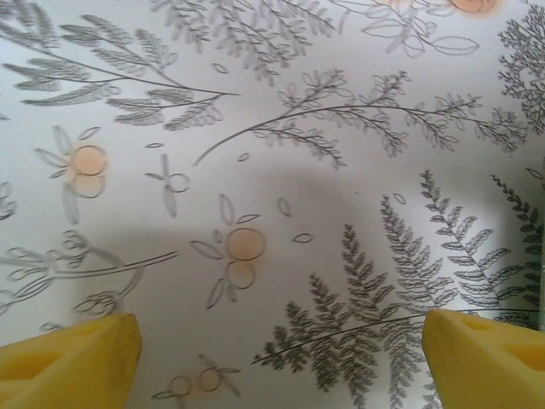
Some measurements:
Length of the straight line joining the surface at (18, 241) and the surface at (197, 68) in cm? around 8.0 cm
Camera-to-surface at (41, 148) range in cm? around 10.6 cm
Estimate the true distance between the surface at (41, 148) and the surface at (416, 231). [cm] around 13.1 cm
